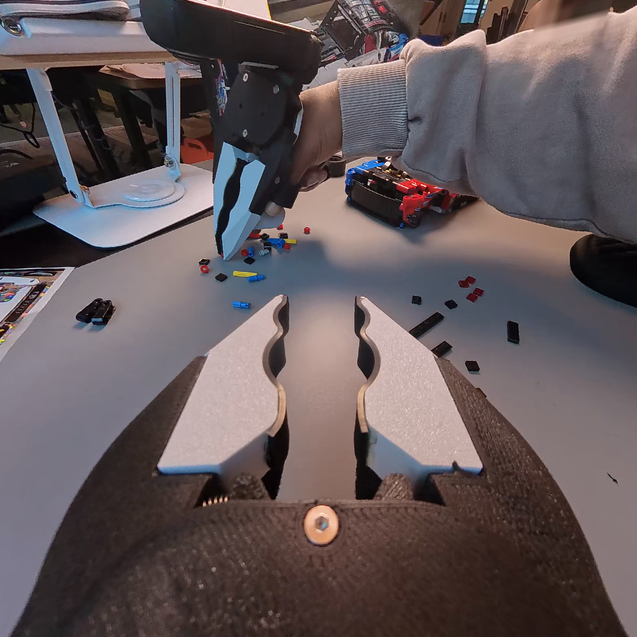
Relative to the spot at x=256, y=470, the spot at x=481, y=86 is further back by 16.5 centimeters.
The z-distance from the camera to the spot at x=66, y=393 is 19.2 centimeters.
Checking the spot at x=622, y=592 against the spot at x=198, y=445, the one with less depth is the spot at x=198, y=445.
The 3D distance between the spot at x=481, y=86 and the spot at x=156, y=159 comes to 236.5 centimeters.
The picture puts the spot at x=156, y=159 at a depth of 204.0 centimeters.
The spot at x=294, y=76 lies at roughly 22.8 centimeters from the camera.
